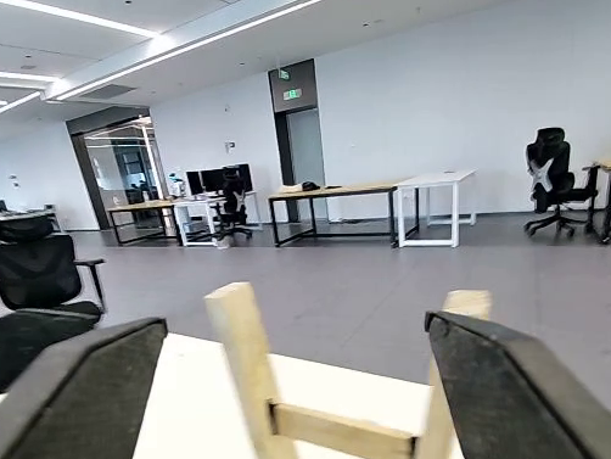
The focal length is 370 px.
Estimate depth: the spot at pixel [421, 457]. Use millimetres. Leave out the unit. 179
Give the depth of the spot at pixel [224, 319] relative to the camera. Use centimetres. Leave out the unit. 19.2
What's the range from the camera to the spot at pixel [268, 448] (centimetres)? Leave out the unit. 21.3
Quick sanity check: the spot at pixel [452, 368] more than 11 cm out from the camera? nope
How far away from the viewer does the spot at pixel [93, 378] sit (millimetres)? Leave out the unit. 65
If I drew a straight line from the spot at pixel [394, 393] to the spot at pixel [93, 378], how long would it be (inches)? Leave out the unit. 16.4
